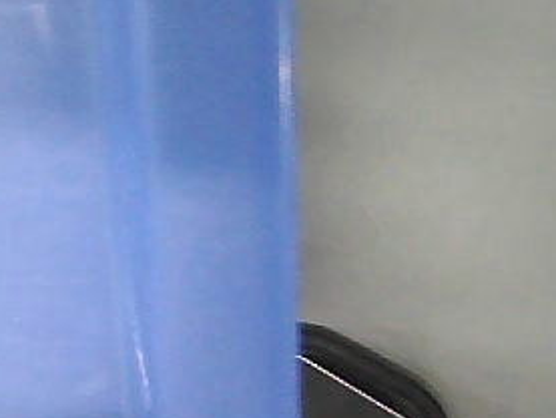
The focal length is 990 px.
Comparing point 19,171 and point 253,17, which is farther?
point 19,171

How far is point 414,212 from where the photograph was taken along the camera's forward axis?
97.5 cm

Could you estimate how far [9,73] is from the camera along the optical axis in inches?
4.94

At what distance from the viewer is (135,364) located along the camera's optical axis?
0.426 feet

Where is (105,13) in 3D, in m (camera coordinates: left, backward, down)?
(0.021, -0.122, -0.024)

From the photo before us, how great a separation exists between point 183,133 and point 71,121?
0.04 m

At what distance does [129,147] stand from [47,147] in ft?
0.04

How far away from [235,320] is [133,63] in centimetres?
3.5

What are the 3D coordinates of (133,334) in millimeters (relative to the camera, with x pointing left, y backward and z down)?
(19, -130, 17)

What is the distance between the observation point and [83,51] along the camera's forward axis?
124mm

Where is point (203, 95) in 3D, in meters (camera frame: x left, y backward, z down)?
(0.007, -0.090, -0.010)

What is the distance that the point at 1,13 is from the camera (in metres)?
0.12

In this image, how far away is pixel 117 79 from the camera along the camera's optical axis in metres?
0.12

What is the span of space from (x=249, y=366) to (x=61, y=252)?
0.150ft

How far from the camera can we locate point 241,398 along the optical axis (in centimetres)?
9.4

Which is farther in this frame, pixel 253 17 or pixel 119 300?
pixel 119 300

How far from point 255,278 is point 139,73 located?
0.02 m

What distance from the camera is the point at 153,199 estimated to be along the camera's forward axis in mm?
94

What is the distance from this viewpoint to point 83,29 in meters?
0.12

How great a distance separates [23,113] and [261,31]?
49 millimetres
